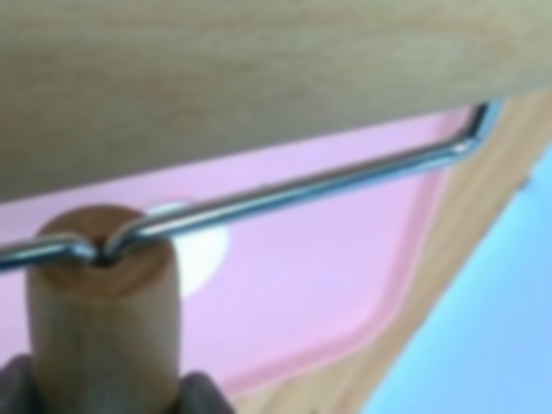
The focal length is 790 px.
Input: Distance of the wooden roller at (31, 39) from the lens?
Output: 7.8 cm.
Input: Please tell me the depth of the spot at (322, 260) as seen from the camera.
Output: 41.9 cm.
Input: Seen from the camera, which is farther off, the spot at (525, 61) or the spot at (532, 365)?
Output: The spot at (532, 365).
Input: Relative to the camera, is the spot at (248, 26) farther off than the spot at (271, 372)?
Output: No.
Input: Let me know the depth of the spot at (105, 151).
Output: 8.9 cm.
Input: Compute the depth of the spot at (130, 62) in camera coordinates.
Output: 8.3 cm.
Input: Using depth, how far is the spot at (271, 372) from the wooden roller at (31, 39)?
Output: 39.5 cm.
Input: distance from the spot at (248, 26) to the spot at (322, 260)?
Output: 33.7 cm.
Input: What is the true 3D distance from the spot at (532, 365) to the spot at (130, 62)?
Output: 46.2 cm.
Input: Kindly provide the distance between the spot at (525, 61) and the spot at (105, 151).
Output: 5.4 cm.
